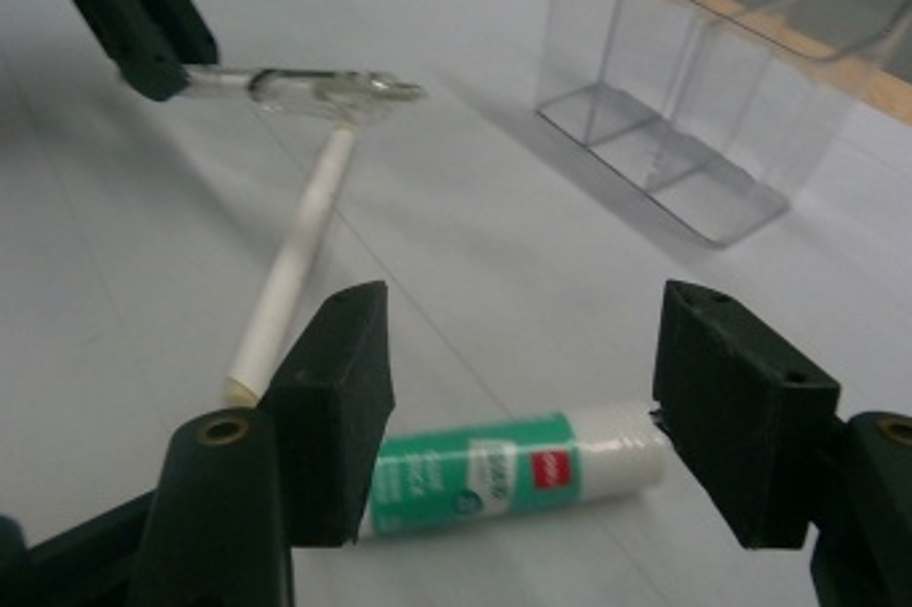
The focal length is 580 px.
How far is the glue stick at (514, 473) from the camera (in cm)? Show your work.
Physical size ≈ 2.3 cm
Edge pixels: (505, 424), (521, 510)
Apparent size = √((521 − 505)² + (510 − 424)²) = 87 px
Distance = focal length × physical size / apparent size = 580 × 2.3 / 87 = 15.3 cm
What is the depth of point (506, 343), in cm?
21.0
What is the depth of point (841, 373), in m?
0.210
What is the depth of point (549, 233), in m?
0.248
